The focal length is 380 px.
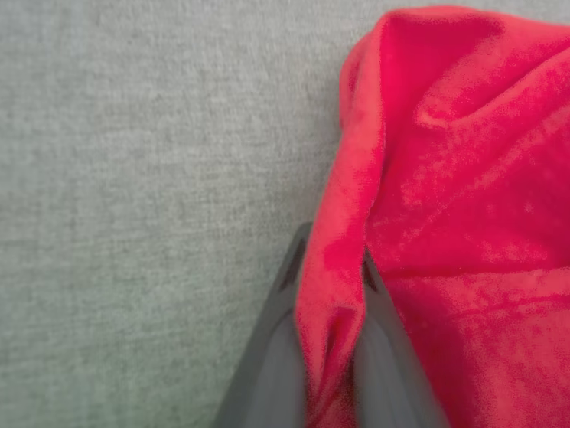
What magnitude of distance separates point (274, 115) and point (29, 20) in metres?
0.078

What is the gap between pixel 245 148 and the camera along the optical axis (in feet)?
0.371

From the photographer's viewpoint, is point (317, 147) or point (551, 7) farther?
point (551, 7)

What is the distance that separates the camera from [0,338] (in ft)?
0.307

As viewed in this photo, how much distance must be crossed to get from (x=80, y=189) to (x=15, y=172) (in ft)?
0.054

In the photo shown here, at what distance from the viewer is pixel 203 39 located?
0.406ft

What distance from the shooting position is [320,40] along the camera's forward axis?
129mm

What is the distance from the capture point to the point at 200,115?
0.115 meters

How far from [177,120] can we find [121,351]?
63 mm

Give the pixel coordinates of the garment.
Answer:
(538,213)

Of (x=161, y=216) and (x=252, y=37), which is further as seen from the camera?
(x=252, y=37)

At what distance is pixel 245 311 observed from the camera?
100 millimetres

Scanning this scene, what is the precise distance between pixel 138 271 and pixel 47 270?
0.021 metres

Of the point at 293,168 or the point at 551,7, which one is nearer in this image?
the point at 293,168

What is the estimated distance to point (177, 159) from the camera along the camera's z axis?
0.110 metres

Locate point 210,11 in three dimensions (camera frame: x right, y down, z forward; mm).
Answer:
(-25, -68, 128)

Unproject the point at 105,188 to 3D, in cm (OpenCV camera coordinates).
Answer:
(-4.7, -0.7, 10.6)

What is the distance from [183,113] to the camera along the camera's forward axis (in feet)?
0.375
